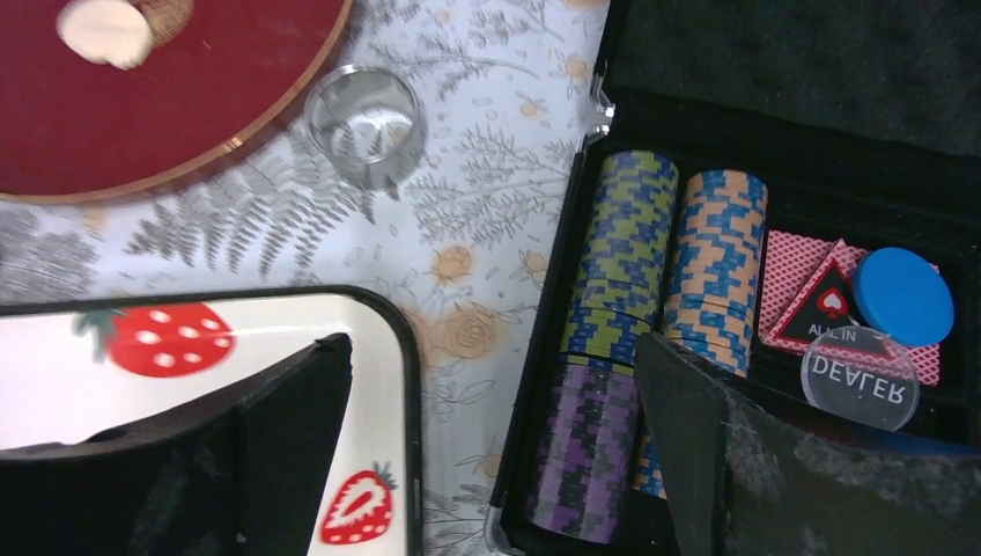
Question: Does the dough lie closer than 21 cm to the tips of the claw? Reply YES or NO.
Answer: NO.

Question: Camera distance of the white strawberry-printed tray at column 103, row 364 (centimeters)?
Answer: Approximately 25.7 cm.

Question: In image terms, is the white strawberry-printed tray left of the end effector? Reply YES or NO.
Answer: YES.

